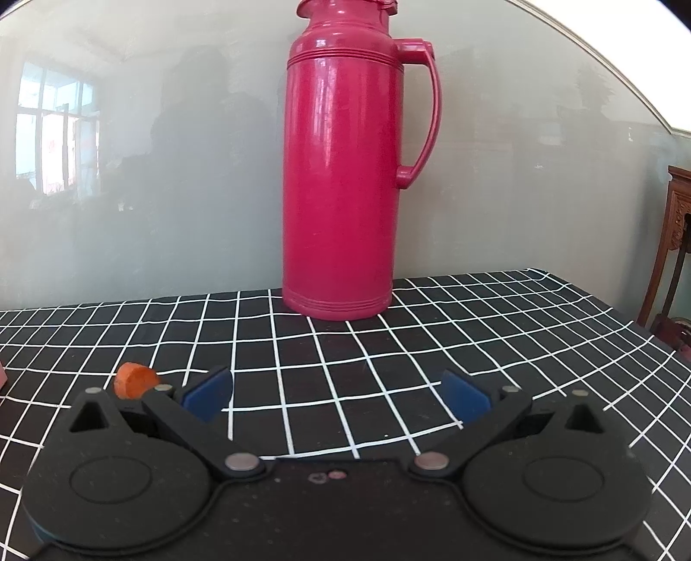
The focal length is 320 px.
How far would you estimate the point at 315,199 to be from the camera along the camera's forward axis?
1.029ft

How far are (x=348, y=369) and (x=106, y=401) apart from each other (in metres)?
0.216

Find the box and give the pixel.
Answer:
(2,374)

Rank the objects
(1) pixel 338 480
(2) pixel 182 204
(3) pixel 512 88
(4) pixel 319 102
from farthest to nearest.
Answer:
1. (3) pixel 512 88
2. (2) pixel 182 204
3. (4) pixel 319 102
4. (1) pixel 338 480

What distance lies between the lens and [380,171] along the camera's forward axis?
306mm

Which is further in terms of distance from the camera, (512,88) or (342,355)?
(512,88)

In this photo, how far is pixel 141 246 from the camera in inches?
14.74

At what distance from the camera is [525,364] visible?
270 millimetres

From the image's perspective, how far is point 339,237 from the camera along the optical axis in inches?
12.73

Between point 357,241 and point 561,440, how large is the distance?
28.8 centimetres

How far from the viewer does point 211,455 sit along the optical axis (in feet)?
0.183

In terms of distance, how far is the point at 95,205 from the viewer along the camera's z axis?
1.095ft

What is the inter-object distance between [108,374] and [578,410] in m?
0.322

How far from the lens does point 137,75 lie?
28.5cm

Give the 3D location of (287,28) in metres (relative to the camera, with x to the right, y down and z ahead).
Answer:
(-0.068, -0.350, 0.313)

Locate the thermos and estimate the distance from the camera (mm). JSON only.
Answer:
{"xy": [341, 173], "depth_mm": 299}

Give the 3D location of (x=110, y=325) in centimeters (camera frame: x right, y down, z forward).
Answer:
(-26.4, 3.7, 30.1)

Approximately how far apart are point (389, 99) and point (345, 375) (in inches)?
10.63

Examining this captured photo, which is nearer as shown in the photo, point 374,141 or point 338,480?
point 338,480
